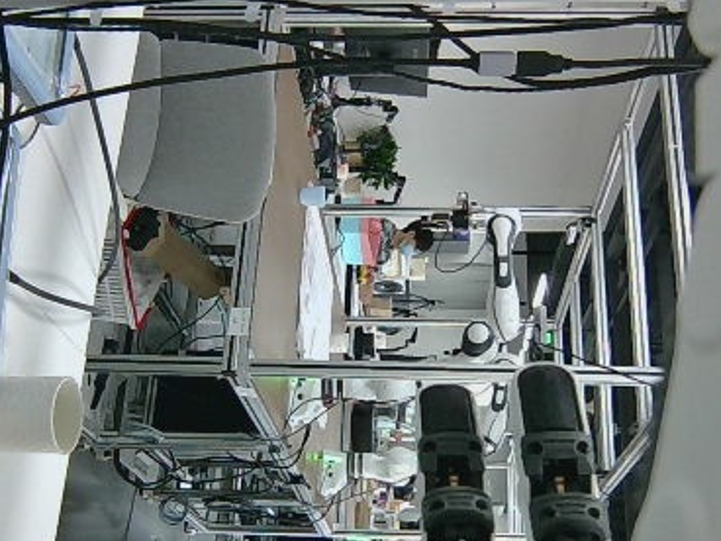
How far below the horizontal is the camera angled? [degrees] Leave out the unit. 3
